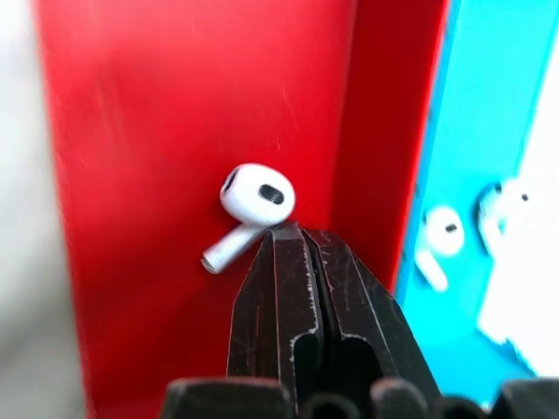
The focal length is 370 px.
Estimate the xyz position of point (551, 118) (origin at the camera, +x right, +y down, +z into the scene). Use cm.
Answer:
(10.4, -3.5, 14.2)

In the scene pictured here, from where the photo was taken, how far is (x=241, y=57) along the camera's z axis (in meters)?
0.090

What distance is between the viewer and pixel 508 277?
0.515ft

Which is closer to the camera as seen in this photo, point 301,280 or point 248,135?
point 301,280

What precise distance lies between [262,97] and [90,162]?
1.74 inches

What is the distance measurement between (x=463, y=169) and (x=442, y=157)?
1.2cm

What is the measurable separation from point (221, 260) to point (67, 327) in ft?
0.142

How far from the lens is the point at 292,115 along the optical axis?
0.322ft

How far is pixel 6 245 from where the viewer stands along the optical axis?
8.2cm

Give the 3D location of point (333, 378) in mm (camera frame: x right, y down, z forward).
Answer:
(9, 28, 61)

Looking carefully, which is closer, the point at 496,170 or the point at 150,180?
the point at 150,180

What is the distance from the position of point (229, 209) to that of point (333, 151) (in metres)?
0.035

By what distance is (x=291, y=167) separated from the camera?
10.2 centimetres

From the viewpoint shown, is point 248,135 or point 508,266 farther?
point 508,266

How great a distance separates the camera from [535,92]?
130 millimetres

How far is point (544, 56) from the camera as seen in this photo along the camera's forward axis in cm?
12.7

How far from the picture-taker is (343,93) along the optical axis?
10.2cm

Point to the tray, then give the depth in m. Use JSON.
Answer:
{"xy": [149, 130], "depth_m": 0.086}
